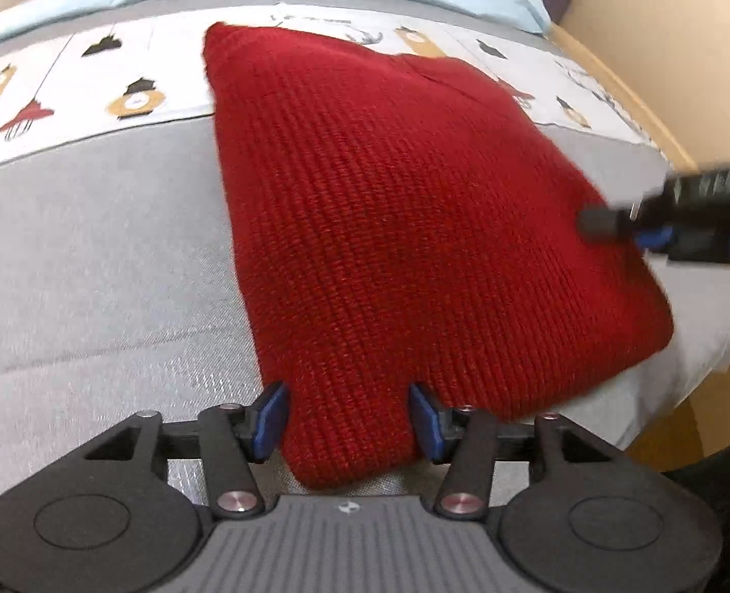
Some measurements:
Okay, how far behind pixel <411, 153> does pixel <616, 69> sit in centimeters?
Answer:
71.0
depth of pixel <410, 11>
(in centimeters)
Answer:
54.9
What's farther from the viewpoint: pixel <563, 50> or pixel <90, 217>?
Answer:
pixel <563, 50>
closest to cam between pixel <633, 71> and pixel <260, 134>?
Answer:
pixel <260, 134>
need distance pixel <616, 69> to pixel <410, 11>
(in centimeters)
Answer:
84.1
